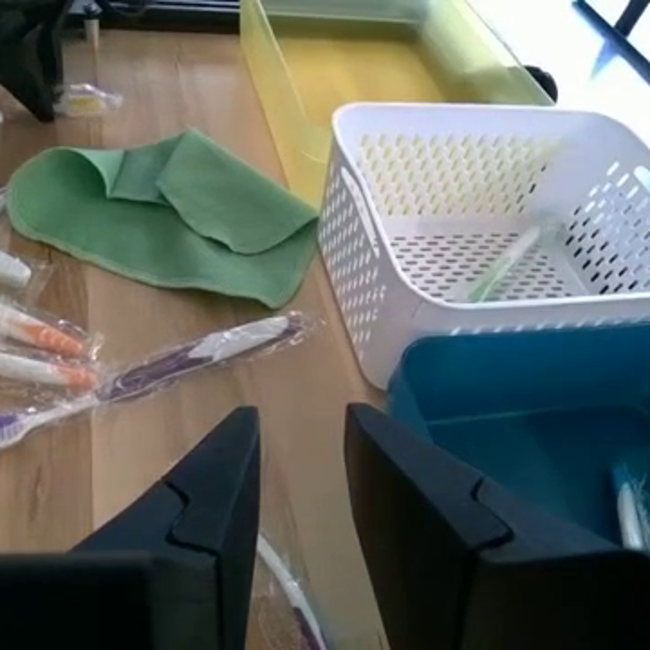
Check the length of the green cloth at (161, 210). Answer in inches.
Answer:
6.8
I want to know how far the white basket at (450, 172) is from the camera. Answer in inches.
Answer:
14.5
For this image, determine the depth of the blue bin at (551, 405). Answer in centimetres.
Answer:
31.2
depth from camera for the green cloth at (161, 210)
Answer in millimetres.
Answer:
363
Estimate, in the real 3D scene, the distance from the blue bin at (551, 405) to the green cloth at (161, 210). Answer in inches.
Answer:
9.8
